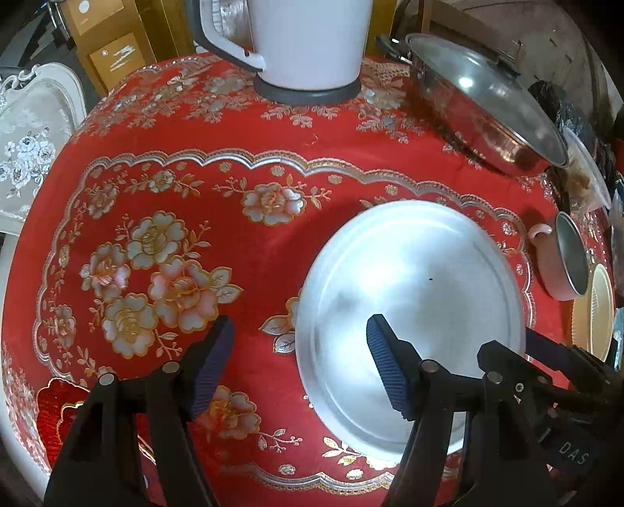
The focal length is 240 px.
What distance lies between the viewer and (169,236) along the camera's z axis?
181 millimetres

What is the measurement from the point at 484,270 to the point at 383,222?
3.33 inches

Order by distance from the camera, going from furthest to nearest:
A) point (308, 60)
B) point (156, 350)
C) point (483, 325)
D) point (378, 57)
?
point (378, 57)
point (308, 60)
point (156, 350)
point (483, 325)

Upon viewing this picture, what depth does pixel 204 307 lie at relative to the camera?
0.162 m

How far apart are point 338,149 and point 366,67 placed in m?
0.215

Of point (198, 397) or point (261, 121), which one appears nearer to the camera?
point (198, 397)

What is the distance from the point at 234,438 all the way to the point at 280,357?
0.074 metres

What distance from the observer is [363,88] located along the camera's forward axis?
0.835 feet

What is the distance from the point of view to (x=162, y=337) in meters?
0.153

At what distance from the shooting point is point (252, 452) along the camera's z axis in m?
0.127

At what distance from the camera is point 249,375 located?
0.483ft

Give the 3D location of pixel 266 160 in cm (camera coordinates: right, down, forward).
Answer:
(-3.1, -8.7, 20.6)

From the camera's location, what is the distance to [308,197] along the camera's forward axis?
0.631 ft

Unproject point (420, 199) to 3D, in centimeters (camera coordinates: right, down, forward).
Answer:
(10.8, -5.1, 19.4)

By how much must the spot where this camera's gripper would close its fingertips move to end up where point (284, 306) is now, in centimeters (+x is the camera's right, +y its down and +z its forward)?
(-1.1, 0.0, 3.3)

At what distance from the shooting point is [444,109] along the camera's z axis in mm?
191

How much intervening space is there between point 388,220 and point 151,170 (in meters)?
0.233

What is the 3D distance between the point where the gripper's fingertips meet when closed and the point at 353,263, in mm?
43

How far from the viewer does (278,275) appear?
0.561 ft

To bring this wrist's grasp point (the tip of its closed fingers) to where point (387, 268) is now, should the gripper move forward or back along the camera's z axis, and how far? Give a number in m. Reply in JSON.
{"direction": "forward", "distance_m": 0.021}

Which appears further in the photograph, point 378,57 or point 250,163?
point 378,57

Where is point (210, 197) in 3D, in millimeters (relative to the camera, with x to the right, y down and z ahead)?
(-78, -50, 194)

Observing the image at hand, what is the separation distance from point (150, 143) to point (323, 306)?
26.8 cm

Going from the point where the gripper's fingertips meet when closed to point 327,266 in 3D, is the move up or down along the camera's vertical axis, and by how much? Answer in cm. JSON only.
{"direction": "up", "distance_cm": 2.9}

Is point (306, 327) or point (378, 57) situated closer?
point (306, 327)

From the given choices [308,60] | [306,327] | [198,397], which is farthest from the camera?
[308,60]

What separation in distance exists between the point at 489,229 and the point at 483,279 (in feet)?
0.306
